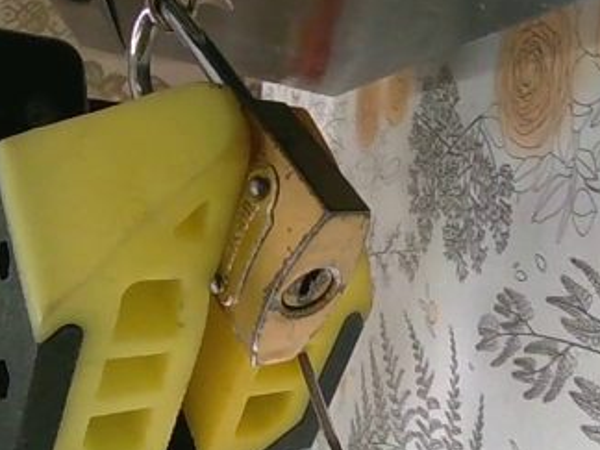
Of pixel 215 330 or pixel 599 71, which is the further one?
pixel 599 71

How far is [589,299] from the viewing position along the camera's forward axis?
5.69 inches

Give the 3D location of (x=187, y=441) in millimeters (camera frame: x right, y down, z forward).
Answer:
(-20, 40, 133)

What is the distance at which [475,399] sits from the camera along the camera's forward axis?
0.199m

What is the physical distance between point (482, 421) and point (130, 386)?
0.115 meters

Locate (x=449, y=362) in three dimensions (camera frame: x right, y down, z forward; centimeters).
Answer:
(4.6, 4.2, 21.8)

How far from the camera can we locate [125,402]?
0.111 m

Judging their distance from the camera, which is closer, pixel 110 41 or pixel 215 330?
pixel 215 330

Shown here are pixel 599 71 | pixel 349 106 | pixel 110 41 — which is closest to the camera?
pixel 599 71

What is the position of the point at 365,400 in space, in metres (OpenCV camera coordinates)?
(0.028, 0.076, 0.307)

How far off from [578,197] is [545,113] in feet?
0.081

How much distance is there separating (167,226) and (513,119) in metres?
0.111

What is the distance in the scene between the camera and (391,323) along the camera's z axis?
0.274 metres

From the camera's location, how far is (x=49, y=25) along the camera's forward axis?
712mm

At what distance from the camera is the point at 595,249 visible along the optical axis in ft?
0.469

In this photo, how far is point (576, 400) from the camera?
0.483 ft

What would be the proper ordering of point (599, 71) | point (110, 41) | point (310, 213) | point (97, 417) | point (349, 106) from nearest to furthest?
point (310, 213), point (97, 417), point (599, 71), point (110, 41), point (349, 106)

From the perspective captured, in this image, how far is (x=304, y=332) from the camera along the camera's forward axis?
0.350 ft

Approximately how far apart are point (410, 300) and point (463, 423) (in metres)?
0.059

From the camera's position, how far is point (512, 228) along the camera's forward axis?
18.0cm

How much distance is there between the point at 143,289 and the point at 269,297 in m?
0.020

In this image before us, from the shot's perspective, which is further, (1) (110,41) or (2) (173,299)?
(1) (110,41)

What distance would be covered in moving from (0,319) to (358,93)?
0.243 m
